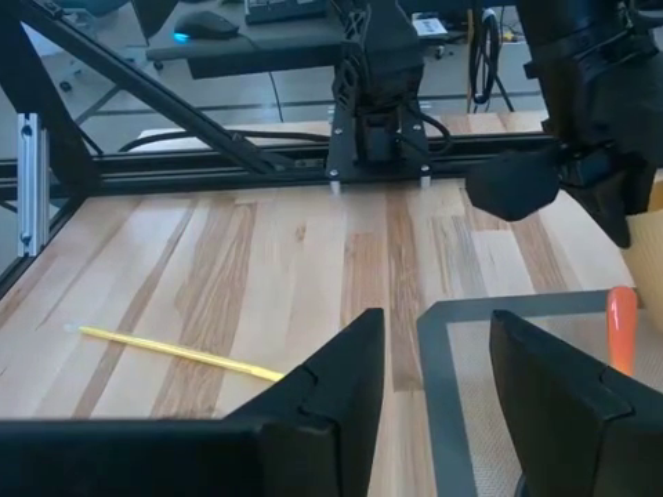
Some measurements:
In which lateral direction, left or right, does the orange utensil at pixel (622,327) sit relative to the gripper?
right
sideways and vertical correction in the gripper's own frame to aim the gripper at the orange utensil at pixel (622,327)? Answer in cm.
11.0 cm to the right, then 6.6 cm down
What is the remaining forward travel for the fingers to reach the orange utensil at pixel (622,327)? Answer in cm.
11.3 cm
